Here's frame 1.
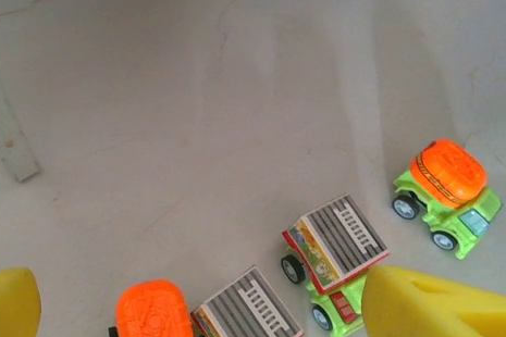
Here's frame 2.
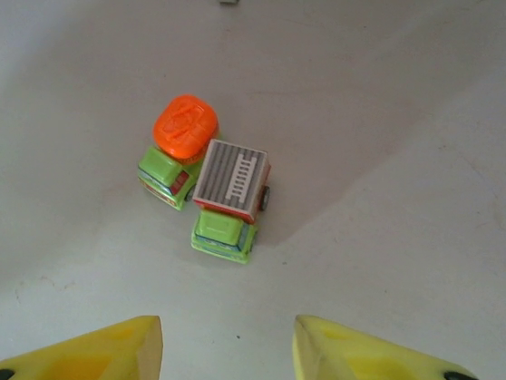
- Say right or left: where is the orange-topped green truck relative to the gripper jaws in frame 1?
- Right.
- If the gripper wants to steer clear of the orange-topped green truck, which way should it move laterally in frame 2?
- Right.
